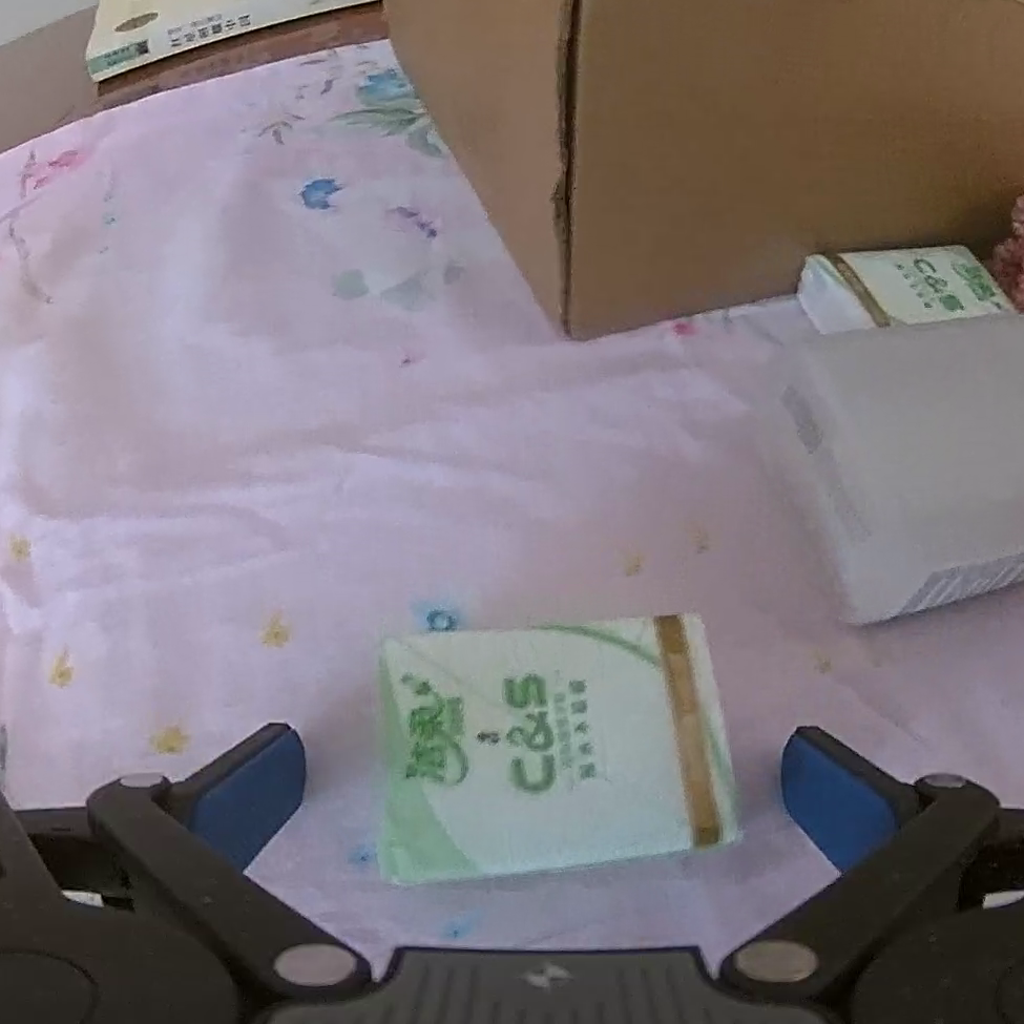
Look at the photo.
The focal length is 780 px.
width of the soft green tissue pack in scene ... 61 millimetres.
